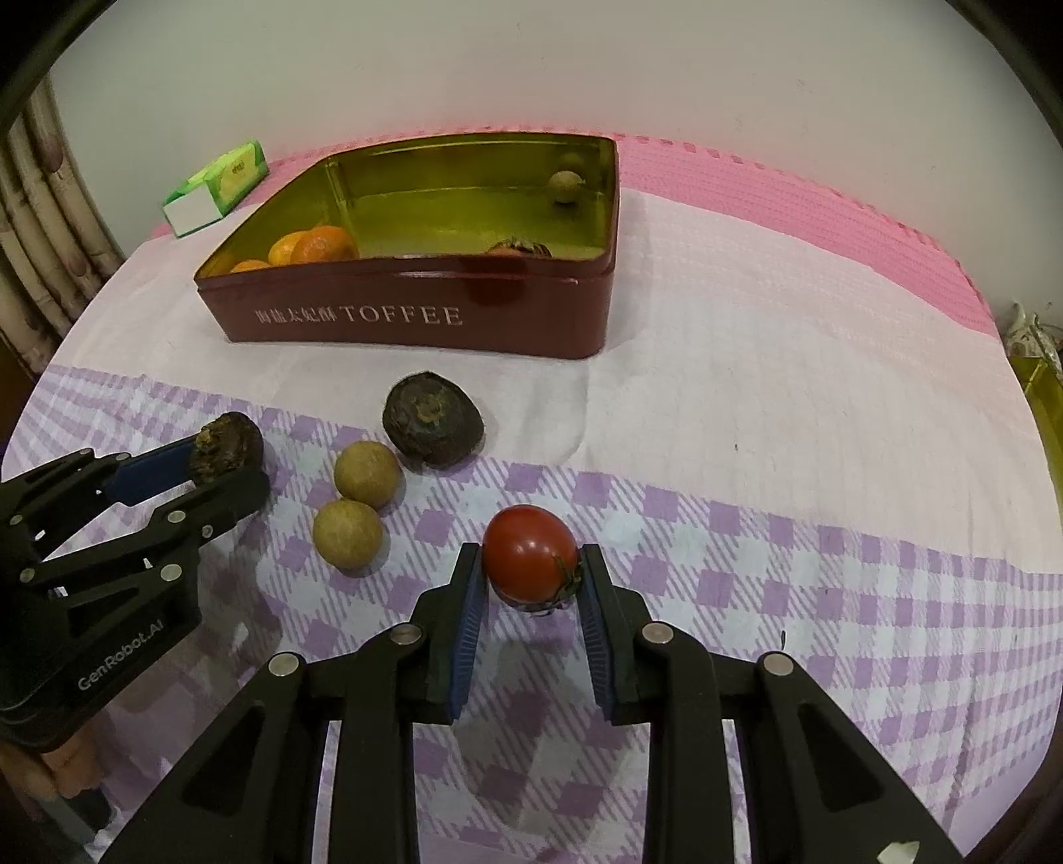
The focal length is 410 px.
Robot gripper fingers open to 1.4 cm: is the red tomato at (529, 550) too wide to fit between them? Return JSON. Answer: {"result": true}
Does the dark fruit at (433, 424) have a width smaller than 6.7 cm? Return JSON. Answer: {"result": true}
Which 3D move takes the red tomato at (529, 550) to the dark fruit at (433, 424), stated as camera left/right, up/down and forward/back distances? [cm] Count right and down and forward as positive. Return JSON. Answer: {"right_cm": -3.3, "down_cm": -3.6, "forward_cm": 3.2}
